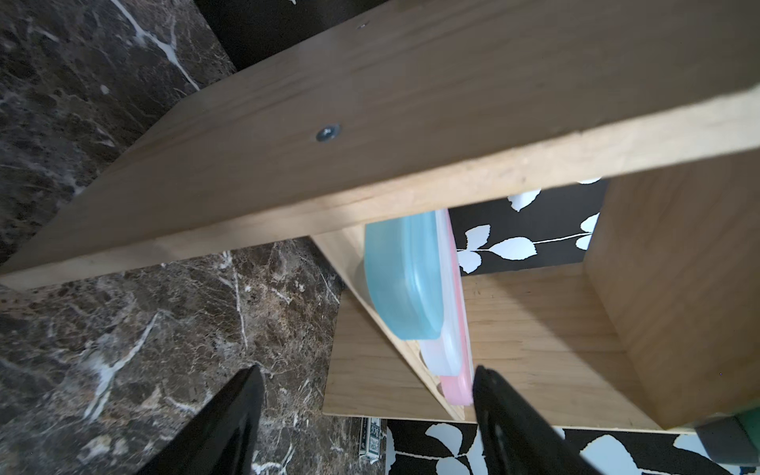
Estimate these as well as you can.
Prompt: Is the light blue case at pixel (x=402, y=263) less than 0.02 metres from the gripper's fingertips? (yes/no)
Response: No

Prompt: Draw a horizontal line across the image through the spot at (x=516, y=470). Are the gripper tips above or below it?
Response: Above

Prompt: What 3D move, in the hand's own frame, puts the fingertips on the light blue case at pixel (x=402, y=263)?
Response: Right 0.012 metres, up 0.029 metres, forward 0.028 metres

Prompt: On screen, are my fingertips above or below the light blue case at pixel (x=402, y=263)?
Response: Below

